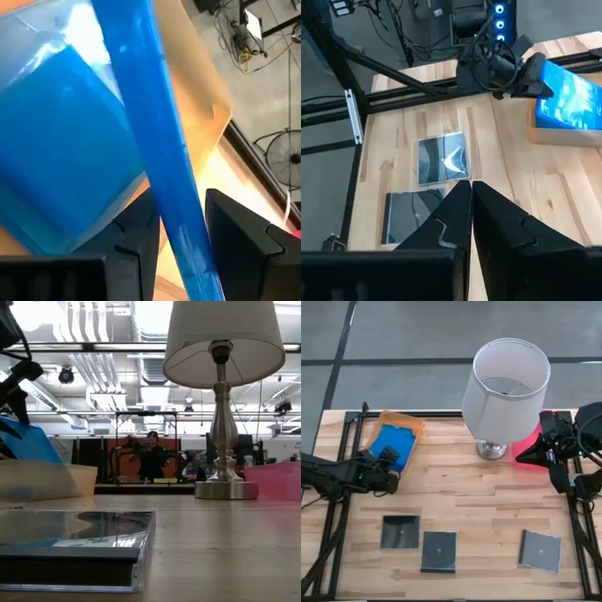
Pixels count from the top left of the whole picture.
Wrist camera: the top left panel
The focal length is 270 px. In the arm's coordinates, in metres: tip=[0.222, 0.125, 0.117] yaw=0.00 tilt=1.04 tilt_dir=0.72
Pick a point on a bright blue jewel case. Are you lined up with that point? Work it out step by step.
Bright blue jewel case: at (16, 143)
Where the gripper would land if lowered straight down: (62, 207)
Offset right in the image ≈ -0.029 m
Offset up in the image ≈ 0.035 m
Image right, in the arm's axes = (cos(yaw), sin(yaw)) = (cos(0.00), sin(0.00)) = (1.000, 0.000)
Image up, in the arm's axes = (-sin(yaw), cos(yaw)) = (0.000, 1.000)
Move = offset right × image right + offset up × image up = -0.029 × (1.000, 0.000) + 0.035 × (0.000, 1.000) = (-0.029, 0.035) m
Goal = tip + move = (0.222, 0.125) + (-0.029, 0.035) = (0.193, 0.160) m
Length of the move = √((-0.029)² + 0.035²) = 0.045 m
Lined up (within 0.02 m)? 0.045 ≥ 0.02, so no
